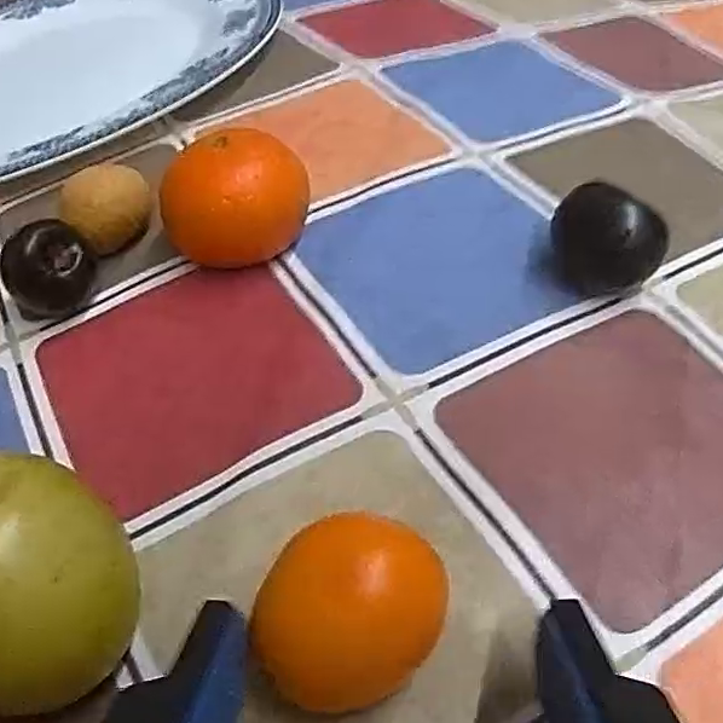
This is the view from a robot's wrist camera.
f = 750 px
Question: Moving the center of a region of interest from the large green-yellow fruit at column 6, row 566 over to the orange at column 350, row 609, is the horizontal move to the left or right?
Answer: right

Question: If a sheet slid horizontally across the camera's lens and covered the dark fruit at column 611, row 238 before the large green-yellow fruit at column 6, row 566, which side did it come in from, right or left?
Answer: right

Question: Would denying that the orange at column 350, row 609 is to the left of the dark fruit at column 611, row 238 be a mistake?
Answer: yes

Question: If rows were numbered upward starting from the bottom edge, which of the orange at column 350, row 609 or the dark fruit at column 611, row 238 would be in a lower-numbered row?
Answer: the orange

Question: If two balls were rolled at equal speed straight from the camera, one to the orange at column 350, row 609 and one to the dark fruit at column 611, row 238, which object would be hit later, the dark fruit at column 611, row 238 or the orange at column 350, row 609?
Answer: the dark fruit

